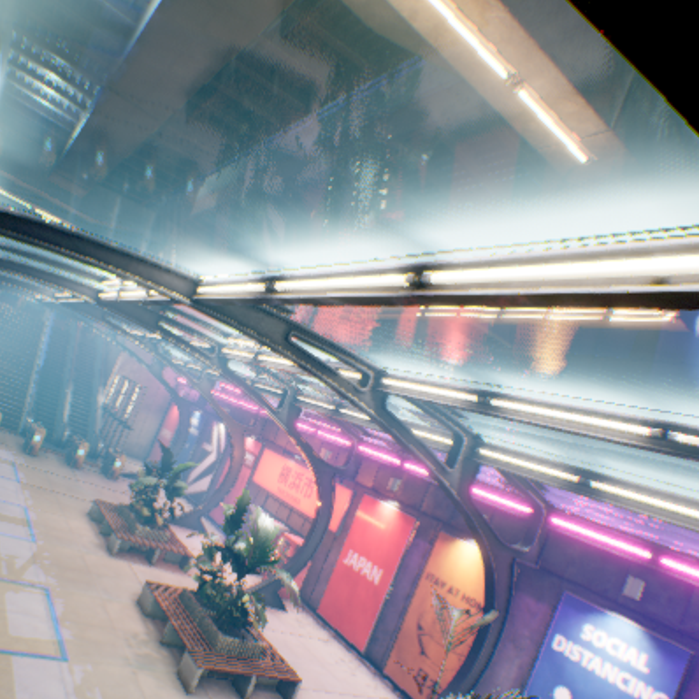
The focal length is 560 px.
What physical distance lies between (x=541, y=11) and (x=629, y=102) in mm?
2580

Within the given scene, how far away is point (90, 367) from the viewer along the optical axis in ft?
119

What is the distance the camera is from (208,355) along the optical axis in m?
15.5

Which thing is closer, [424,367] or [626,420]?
[626,420]

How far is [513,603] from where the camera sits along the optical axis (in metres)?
13.8

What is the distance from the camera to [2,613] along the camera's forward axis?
32.1ft

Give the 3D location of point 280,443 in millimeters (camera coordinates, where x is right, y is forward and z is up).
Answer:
(-3177, 24360, -4240)

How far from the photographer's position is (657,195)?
1212cm

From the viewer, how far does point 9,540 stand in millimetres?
13427

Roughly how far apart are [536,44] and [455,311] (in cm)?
1880

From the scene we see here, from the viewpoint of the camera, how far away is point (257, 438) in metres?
26.1

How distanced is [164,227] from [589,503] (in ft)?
102

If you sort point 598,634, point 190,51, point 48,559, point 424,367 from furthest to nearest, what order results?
point 424,367 → point 190,51 → point 48,559 → point 598,634

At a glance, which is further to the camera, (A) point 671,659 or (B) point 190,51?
(B) point 190,51

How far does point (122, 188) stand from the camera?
33888 mm

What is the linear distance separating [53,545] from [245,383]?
715cm

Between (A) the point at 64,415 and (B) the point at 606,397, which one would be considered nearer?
(A) the point at 64,415

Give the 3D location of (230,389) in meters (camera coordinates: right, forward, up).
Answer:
(-6.70, 30.45, -2.29)

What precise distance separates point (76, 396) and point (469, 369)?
2994 cm

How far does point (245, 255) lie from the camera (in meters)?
34.7

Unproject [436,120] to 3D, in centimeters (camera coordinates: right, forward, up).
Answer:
(231, 1751, 644)

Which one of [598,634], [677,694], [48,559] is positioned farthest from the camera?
[48,559]

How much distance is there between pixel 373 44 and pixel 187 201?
2356cm
